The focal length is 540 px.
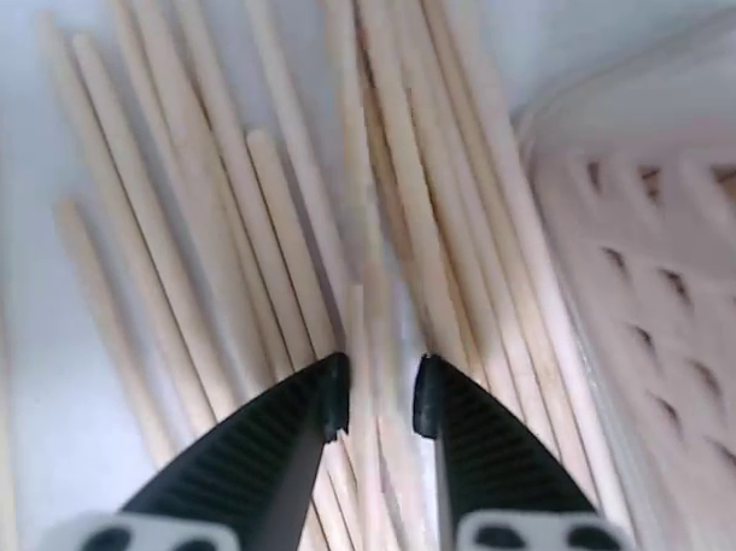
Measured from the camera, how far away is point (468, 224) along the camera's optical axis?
0.120 metres

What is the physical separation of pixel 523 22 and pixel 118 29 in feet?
0.268

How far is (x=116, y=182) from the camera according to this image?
0.115m

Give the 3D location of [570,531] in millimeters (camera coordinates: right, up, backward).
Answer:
(28, -36, -76)

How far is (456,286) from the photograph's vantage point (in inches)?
4.91

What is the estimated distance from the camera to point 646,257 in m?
0.084

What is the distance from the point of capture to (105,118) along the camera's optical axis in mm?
112

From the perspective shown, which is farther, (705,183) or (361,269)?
(361,269)

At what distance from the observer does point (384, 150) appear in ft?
0.381

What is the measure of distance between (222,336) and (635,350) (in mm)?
88

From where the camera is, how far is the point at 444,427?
103 millimetres

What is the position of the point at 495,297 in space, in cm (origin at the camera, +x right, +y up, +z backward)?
(2.9, -0.5, -12.4)

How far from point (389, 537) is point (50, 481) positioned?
0.082m

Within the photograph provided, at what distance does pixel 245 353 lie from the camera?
125mm

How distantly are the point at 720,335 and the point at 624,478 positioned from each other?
0.265 ft

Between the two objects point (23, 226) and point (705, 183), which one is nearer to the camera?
point (705, 183)

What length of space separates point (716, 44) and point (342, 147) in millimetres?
85

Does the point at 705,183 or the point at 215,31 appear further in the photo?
the point at 215,31

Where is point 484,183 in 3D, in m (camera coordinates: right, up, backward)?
(0.025, 0.020, -0.118)

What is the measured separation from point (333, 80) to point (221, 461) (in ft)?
0.251

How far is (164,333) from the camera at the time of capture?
123 mm
